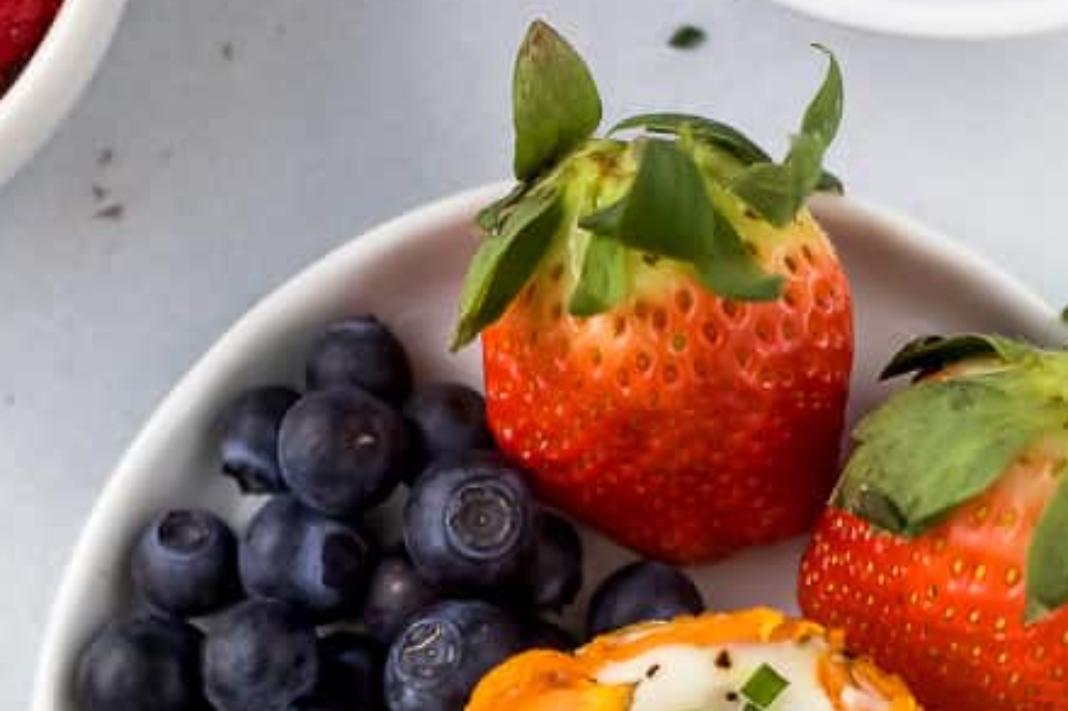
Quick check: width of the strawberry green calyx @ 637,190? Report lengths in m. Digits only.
0.038
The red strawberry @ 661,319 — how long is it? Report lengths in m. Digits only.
0.061
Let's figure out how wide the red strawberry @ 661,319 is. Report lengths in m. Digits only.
0.041
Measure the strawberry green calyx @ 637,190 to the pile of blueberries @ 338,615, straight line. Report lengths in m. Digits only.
0.076
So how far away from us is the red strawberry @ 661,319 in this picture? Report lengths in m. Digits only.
0.457
